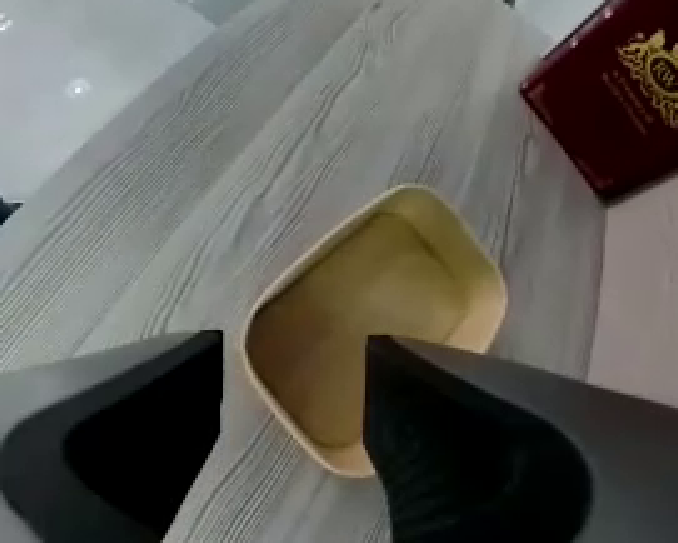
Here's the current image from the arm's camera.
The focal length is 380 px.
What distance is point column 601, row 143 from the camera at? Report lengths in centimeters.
35.7 centimeters from the camera.
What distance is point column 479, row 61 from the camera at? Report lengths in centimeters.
37.6 centimeters from the camera.
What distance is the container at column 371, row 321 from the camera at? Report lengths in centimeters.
26.2 centimeters from the camera.
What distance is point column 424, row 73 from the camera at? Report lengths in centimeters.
33.7 centimeters from the camera.
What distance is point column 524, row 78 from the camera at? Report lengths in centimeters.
40.1 centimeters from the camera.
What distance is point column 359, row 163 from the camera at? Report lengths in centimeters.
28.9 centimeters from the camera.
